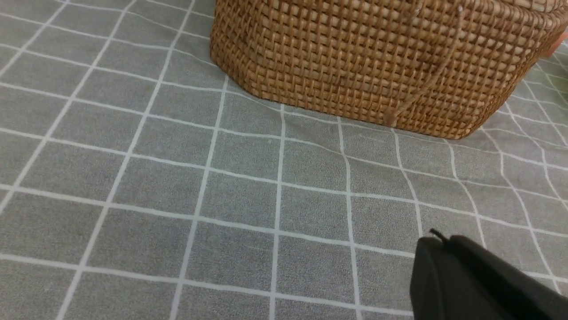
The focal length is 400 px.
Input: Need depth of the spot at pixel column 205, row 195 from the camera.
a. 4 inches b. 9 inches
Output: b.
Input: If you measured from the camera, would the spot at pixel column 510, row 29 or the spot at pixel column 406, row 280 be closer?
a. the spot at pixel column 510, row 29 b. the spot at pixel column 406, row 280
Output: b.
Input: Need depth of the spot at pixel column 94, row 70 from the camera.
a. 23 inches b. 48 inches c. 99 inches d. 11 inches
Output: d.
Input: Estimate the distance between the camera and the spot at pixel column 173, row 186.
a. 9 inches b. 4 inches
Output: a.
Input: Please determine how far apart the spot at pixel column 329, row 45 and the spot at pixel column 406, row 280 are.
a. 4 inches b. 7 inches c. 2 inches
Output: b.
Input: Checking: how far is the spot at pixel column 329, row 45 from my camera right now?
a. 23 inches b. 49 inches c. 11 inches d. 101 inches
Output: c.
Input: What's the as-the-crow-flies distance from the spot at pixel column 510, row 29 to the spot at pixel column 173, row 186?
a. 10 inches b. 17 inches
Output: a.
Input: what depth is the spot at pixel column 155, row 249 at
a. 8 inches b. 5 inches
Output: a.
